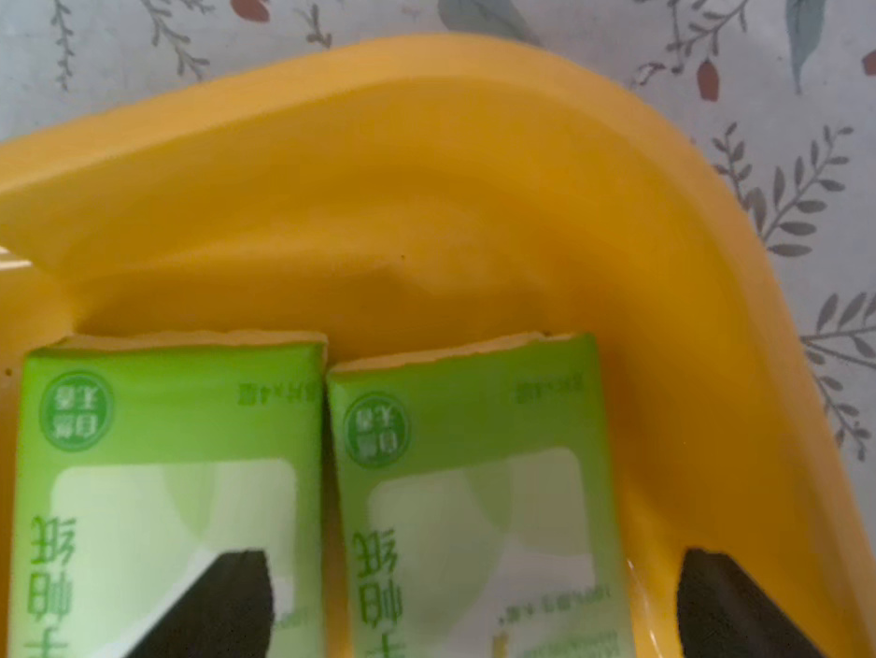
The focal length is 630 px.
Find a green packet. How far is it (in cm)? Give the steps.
Pixel: (488, 587)
Opposite edges: (349, 586), (622, 552)
Apparent size = √((622 - 349)² + (586 - 552)²) = 275 px
Real size ≈ 5.2 cm
Distance from the camera = focal length · real size / apparent size = 630 · 5.2 / 275 = 11.9 cm
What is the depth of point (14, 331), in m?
0.127
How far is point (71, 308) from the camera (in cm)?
13.2
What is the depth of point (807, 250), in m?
0.165
